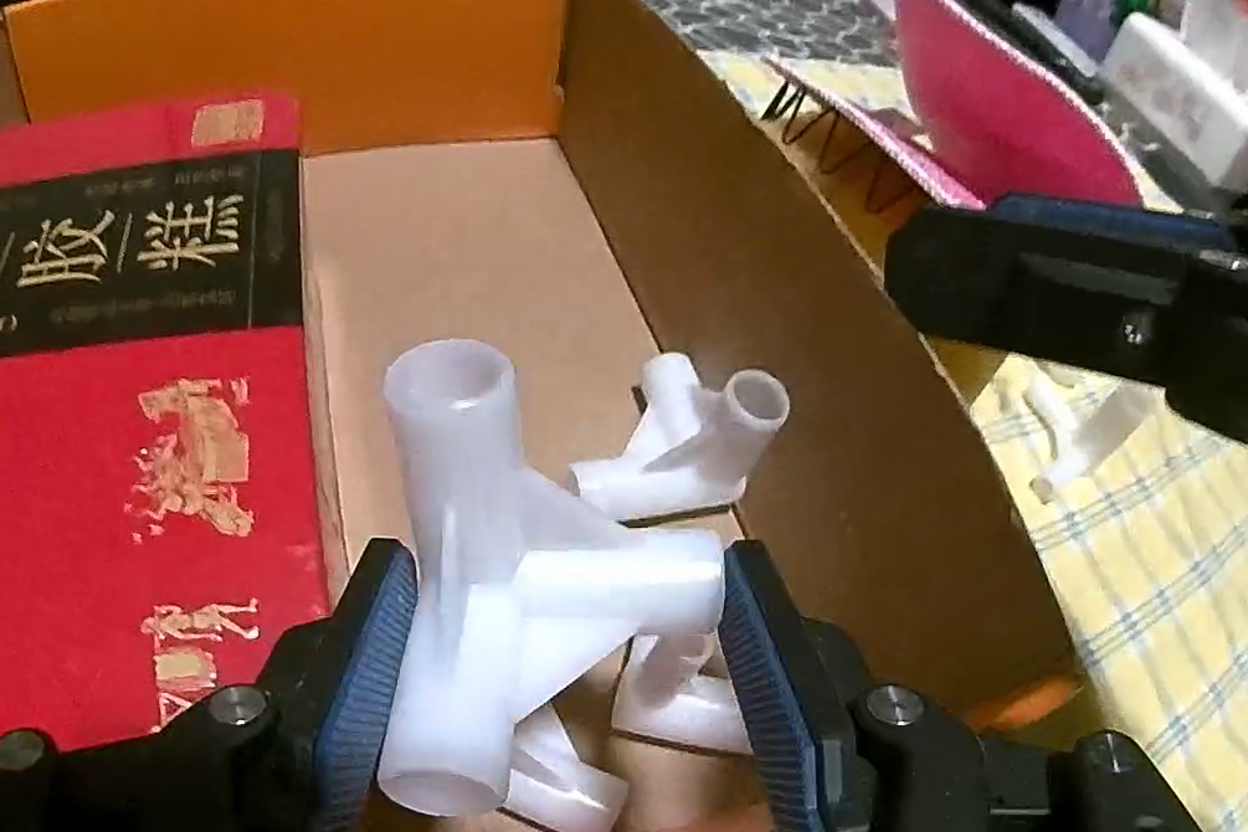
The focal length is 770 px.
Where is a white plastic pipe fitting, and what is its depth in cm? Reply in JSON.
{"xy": [696, 445], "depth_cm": 20.7}
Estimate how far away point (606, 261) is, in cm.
28.8
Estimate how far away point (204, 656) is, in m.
0.107
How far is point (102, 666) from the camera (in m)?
0.102
